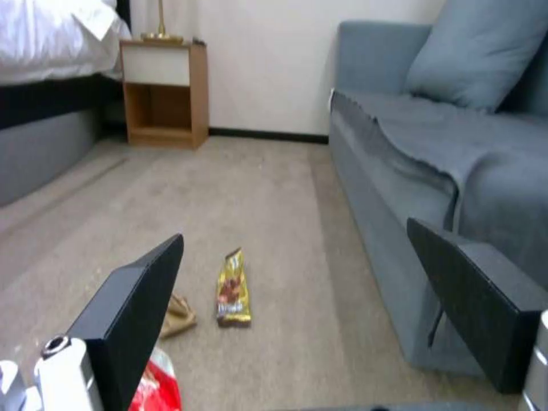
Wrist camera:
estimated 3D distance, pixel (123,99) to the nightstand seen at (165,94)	0.8ft.
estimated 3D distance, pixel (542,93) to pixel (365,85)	2.6ft.
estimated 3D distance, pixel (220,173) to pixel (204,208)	1.1ft.
